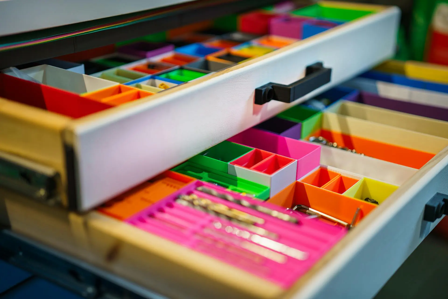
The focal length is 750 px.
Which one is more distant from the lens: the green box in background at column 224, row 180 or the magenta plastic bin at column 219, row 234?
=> The green box in background.
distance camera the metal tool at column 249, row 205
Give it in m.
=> 0.602 m.
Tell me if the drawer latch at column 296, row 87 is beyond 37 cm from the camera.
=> Yes.
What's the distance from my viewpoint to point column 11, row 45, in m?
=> 0.634 m.
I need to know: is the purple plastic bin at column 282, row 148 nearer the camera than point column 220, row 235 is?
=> No.
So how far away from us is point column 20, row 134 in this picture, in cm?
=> 57.4 cm.
